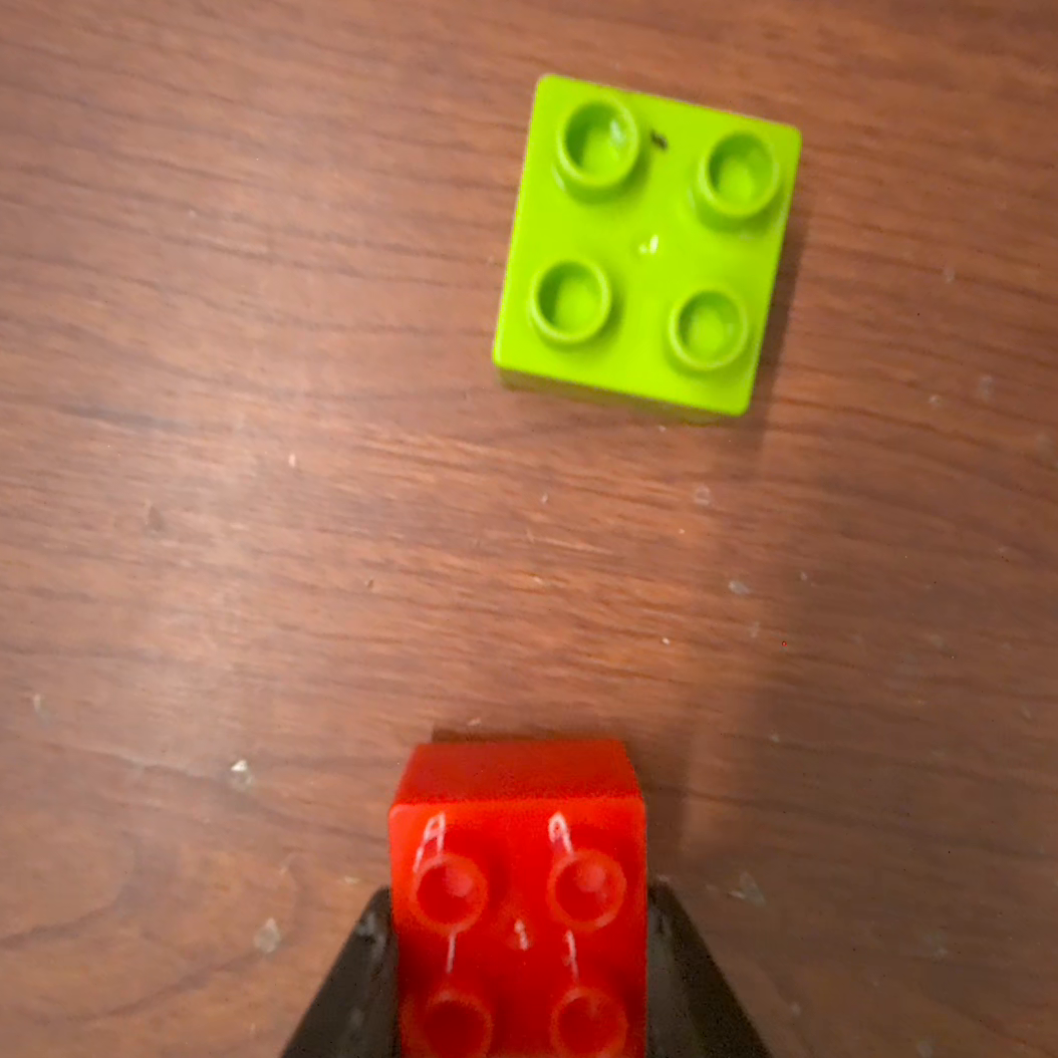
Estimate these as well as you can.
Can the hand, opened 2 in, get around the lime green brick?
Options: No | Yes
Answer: Yes
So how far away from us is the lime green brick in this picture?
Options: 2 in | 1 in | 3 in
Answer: 3 in
